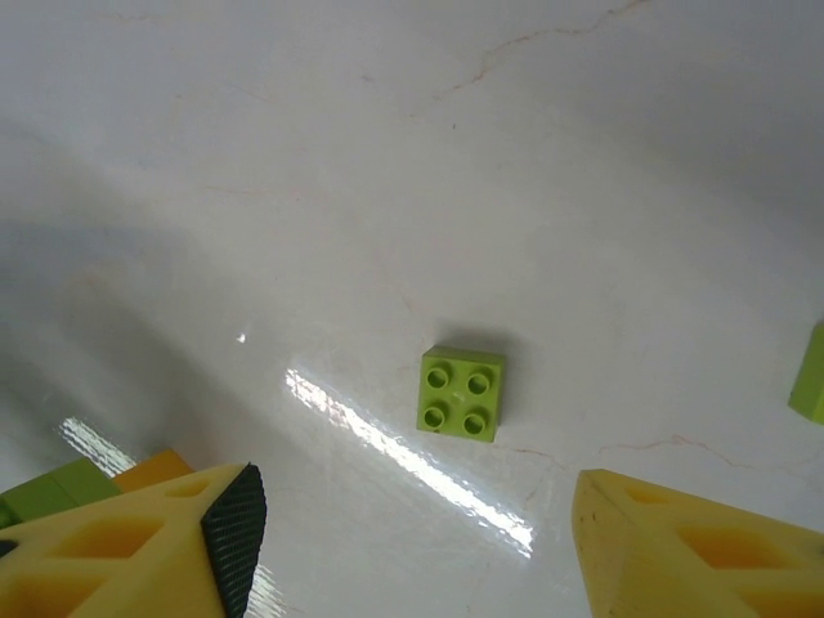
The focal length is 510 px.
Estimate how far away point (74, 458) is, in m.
0.288
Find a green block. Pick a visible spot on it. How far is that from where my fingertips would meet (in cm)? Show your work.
Where the fingertips would meet: pixel (416, 490), depth ~ 9.4 cm
Green block: pixel (81, 479), depth ~ 21.8 cm
Forward = object depth - fingertip depth = 21.8 - 9.4 = 12.4 cm
Right of the fingertips ~ -14.4 cm
Down from the fingertips ~ 4.1 cm
Straight-line distance = sqrt(forward**2 + right**2 + down**2) = sqrt(12.4**2 + (-14.4)**2 + 4.1**2) = 19.4 cm
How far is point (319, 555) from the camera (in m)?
0.248
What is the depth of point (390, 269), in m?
0.221
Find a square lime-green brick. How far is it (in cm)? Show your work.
Position in the image: (461, 380)
Edge pixels: (420, 388), (499, 399)
Size in pixels = sqrt((499 - 420)**2 + (399 - 388)**2) = 80 px
Physical size ~ 3.1 cm
Depth = focal length * physical size / size in pixels = 510 * 3.1 / 80 = 19.8 cm
